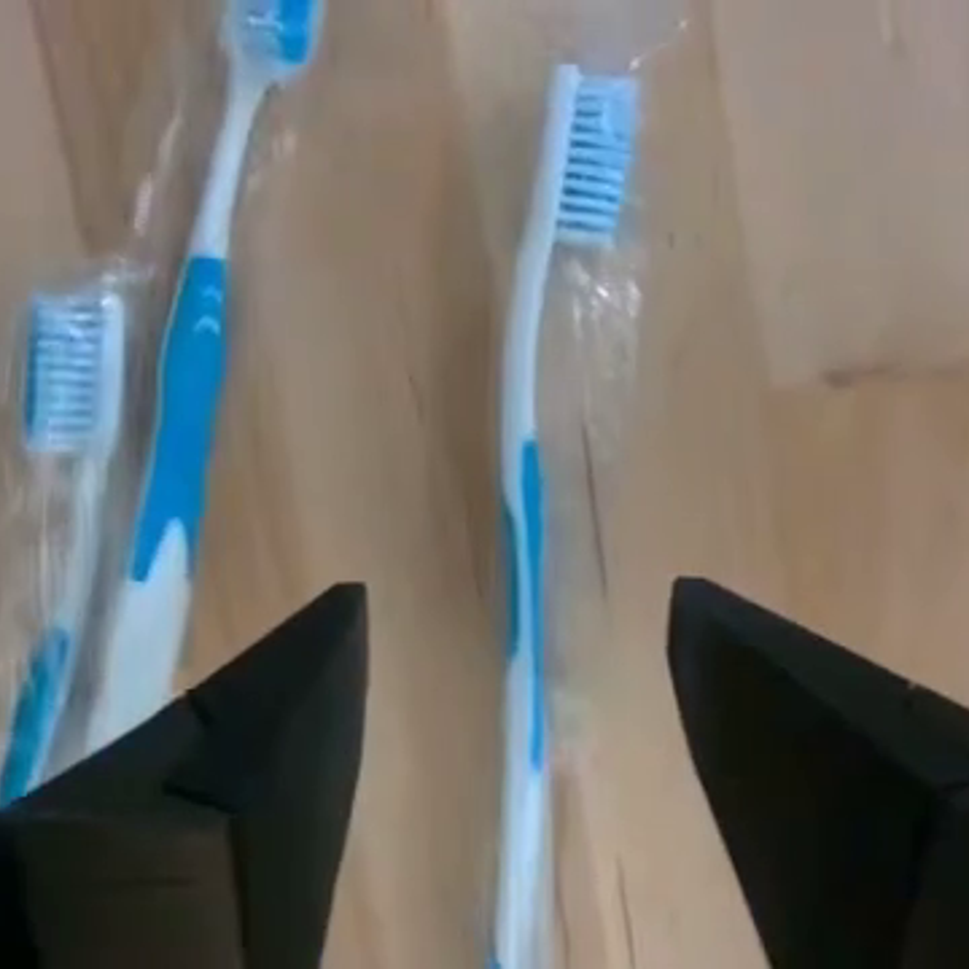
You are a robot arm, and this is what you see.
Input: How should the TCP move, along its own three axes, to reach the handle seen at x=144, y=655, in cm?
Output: left: 7.2 cm, down: 3.9 cm and forward: 5.3 cm
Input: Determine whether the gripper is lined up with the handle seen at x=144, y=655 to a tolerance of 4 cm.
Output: no
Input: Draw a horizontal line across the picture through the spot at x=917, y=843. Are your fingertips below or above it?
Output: above
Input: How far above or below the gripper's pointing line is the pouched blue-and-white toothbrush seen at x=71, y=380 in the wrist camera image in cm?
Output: up: 1.5 cm
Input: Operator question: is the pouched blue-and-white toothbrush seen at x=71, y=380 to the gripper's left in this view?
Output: yes
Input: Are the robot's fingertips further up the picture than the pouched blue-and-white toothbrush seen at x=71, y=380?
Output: no
